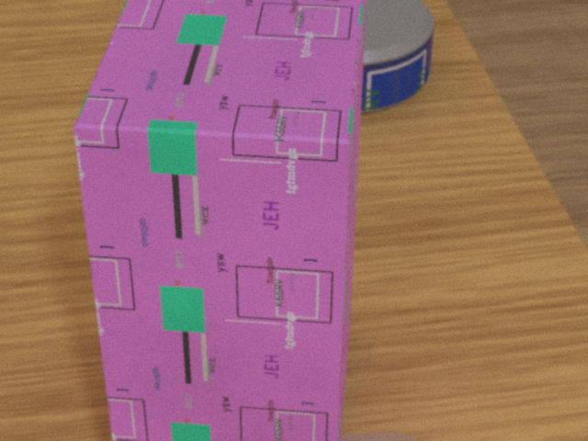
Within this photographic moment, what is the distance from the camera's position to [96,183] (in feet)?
0.97

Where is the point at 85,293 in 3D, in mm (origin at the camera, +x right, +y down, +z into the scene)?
(-82, 29, 477)

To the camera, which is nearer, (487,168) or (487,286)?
(487,286)

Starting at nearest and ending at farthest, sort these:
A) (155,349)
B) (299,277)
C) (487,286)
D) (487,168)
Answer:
(299,277), (155,349), (487,286), (487,168)

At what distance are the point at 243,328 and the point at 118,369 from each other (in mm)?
40

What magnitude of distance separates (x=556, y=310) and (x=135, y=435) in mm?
192

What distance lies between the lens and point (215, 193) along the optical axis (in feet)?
0.97

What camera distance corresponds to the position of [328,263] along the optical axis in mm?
305

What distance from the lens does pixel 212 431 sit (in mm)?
348

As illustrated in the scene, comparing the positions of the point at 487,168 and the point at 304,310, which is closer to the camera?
the point at 304,310

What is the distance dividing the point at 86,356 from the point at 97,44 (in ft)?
0.75

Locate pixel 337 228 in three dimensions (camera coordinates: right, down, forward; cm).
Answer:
(1.1, 0.2, 29.8)

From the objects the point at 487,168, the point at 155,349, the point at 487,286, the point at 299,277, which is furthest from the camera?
the point at 487,168

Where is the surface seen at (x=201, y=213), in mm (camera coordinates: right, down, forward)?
(-23, -2, 299)

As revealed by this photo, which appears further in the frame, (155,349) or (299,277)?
(155,349)

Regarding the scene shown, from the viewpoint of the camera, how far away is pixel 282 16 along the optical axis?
32.8 centimetres

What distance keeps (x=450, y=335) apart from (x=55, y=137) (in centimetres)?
21.4

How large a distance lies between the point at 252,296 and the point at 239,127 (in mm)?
50

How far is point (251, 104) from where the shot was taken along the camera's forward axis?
0.29 meters

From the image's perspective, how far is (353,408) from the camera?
43.0cm

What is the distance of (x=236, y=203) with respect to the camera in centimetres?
29.6

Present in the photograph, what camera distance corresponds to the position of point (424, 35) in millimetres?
573

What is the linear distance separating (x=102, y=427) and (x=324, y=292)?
0.473ft
